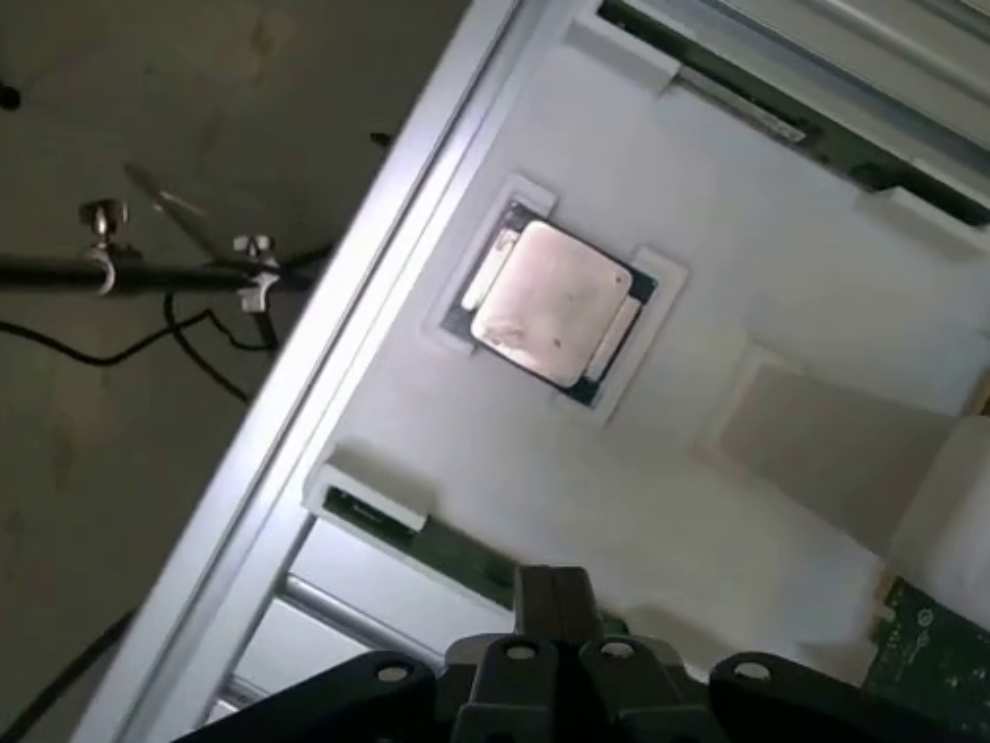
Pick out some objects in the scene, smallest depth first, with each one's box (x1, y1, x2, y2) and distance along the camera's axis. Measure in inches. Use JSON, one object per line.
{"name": "green circuit board", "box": [323, 488, 629, 633], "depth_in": 9.4}
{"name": "silver CPU processor", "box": [451, 206, 649, 404], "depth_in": 9.4}

